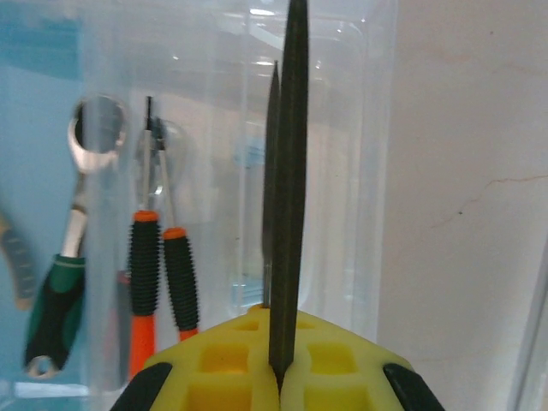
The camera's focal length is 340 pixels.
Query: ok so the dark file blade at (x=287, y=171) and the spot at pixel (x=437, y=337), which one is further away from the camera in this shot
Result: spot at pixel (x=437, y=337)
Query: Is the gap between the camera and the spot at pixel (x=152, y=286) smaller than 8 cm? Answer yes or no.
Result: no
Query: How far off is the spot at pixel (x=182, y=308) from whoever took this picture? Use cm. Leave out the unit.
Result: 15.1
Query: What's the camera depth reading for the spot at pixel (x=217, y=92)? Use cm. Leave out the unit.
Result: 25.7
